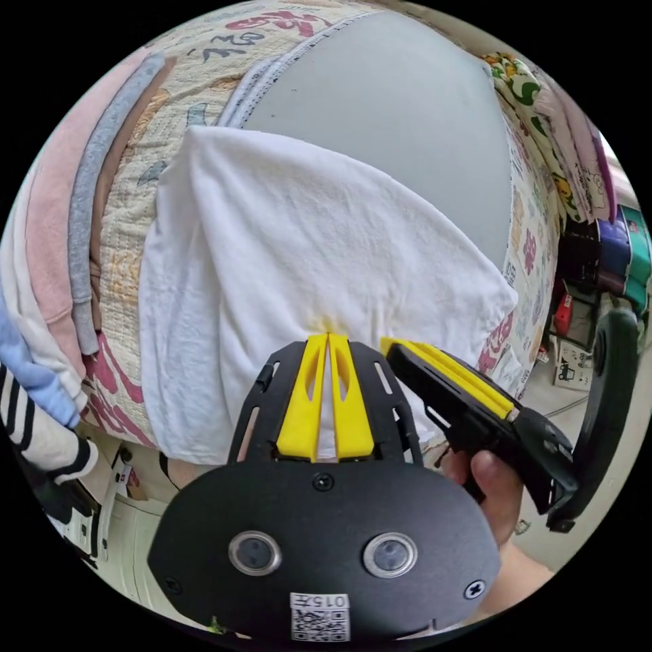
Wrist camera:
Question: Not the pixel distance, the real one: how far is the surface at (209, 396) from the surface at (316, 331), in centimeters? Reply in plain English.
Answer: In the real scene, the surface at (209, 396) and the surface at (316, 331) are separated by 11.6 centimetres, point to point.

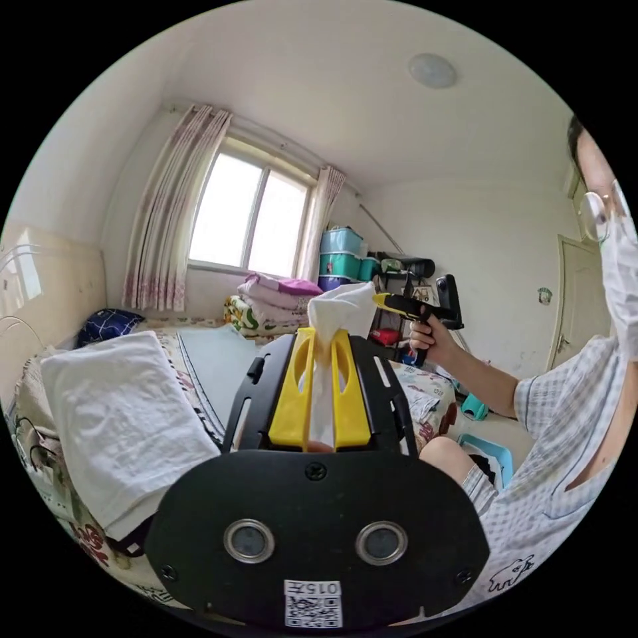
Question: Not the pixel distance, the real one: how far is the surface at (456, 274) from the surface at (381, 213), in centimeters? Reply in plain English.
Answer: In the real scene, the surface at (456, 274) and the surface at (381, 213) are separated by 161.5 centimetres, point to point.

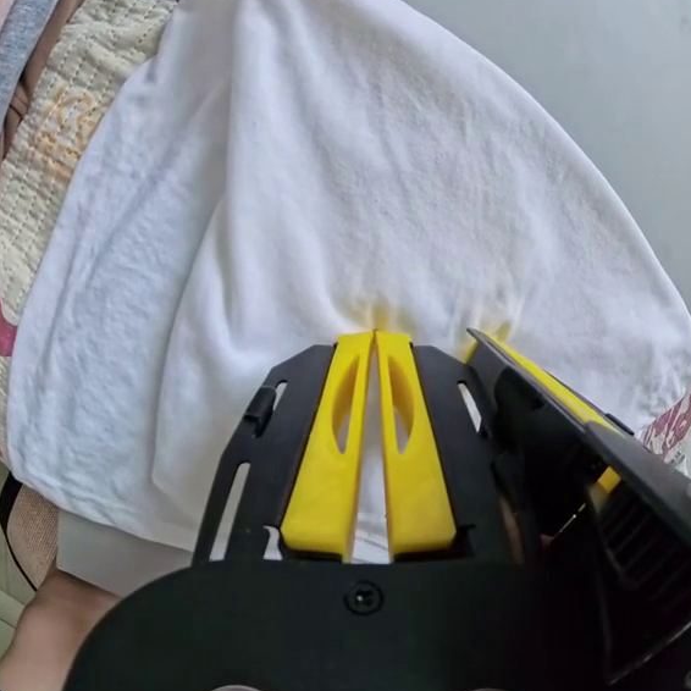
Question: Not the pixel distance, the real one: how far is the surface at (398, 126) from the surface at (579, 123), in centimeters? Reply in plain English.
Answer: In the real scene, the surface at (398, 126) and the surface at (579, 123) are separated by 12.5 centimetres, point to point.

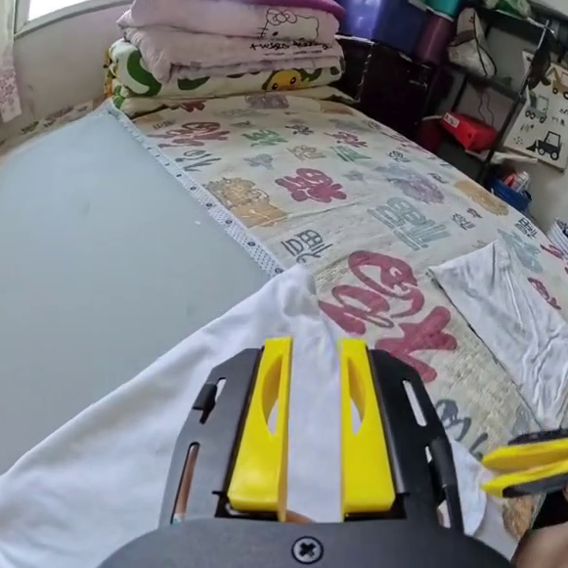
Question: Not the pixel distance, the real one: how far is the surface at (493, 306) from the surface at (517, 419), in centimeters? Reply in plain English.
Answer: In the real scene, the surface at (493, 306) and the surface at (517, 419) are separated by 17.7 centimetres, point to point.

